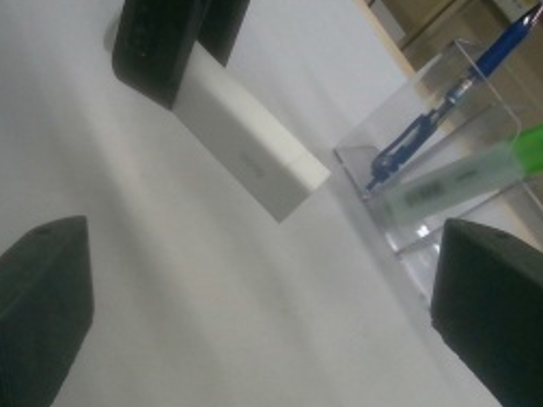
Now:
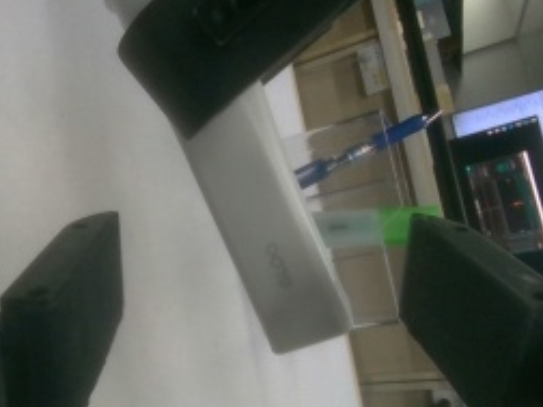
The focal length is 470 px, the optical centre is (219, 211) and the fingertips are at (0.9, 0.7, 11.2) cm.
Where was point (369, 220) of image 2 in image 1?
[499, 156]
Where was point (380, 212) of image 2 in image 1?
[508, 142]
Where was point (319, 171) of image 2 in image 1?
[425, 126]
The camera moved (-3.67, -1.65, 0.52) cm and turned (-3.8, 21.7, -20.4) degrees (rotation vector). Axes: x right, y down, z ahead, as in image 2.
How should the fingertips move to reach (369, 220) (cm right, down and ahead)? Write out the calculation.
In image 1: (499, 156)
Lens distortion: small
Without the rotation = (499, 156) rotated by (3.8, -21.7, 20.4) degrees = (304, 193)
Parallax in x = 304 - 369 = -65 px
Pixels from centre = 304 - 219 = 85 px
Depth = (focal length × move right - pixels from centre × move ahead) / parallax = (470 × (-3.67) - 85 × 0.52) / (-65) = (-1724.9 - 44.2) / (-65) = -1769.1 / (-65) = 27.2 cm
Right of the camera = (x - centre x) × depth / focal length = (369 - 219) × 27.2 / 470 = 8.7 cm
Down from the camera = (y - centre y) × depth / focal length = (220 - 211) × 27.2 / 470 = 0.5 cm
Offset = (right, down, depth) - fingertips = (8.7, 0.5, 27.2) - (0.9, 0.7, 11.2) = (7.8, -0.2, 16.0) cm
Would the fingertips close on that exact spot? no
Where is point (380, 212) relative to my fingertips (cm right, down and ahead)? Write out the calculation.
In image 1: (508, 142)
Lens distortion: small
Without the rotation = (508, 142) rotated by (3.8, -21.7, 20.4) degrees = (315, 185)
Parallax in x = 315 - 380 = -65 px
Pixels from centre = 315 - 219 = 96 px
Depth = (focal length × move right - pixels from centre × move ahead) / parallax = (470 × (-3.67) - 96 × 0.52) / (-65) = (-1724.9 - 49.92) / (-65) = -1774.82 / (-65) = 27.3 cm
Right of the camera = (x - centre x) × depth / focal length = (380 - 219) × 27.3 / 470 = 9.4 cm
Down from the camera = (y - centre y) × depth / focal length = (212 - 211) × 27.3 / 470 = 0.1 cm
Offset = (right, down, depth) - fingertips = (9.4, 0.1, 27.3) - (0.9, 0.7, 11.2) = (8.5, -0.6, 16.1) cm
Would the fingertips close on that exact spot? no
